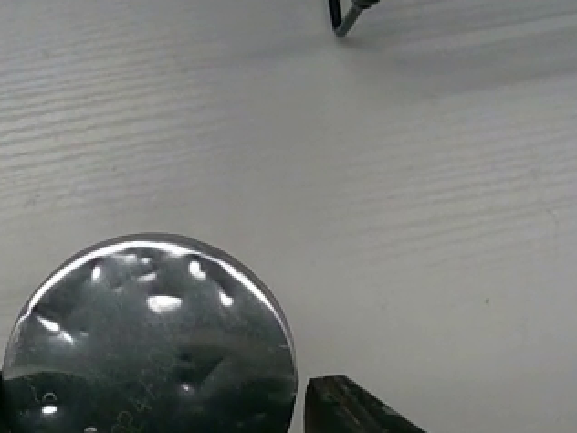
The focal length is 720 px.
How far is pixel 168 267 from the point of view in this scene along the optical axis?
0.429 ft

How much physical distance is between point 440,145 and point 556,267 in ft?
0.219

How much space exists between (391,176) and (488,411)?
0.333ft

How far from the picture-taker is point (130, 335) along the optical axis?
0.128 metres

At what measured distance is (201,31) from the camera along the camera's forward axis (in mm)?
288

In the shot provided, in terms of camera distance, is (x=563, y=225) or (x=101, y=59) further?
(x=563, y=225)

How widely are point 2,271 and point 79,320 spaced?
0.525ft

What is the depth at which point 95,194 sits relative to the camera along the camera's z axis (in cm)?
27.7

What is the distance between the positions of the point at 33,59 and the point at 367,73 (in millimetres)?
131

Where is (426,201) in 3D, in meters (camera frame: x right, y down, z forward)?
(0.053, -0.005, 0.295)

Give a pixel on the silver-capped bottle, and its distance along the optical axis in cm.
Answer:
(150, 380), 12.7 cm

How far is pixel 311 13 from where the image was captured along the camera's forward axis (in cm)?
29.5

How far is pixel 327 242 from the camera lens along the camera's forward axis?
0.945ft

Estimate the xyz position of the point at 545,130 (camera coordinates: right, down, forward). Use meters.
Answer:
(0.100, -0.033, 0.304)

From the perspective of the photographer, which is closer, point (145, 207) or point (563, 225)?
point (145, 207)

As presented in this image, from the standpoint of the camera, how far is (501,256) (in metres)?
0.297

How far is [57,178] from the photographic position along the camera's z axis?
0.275m
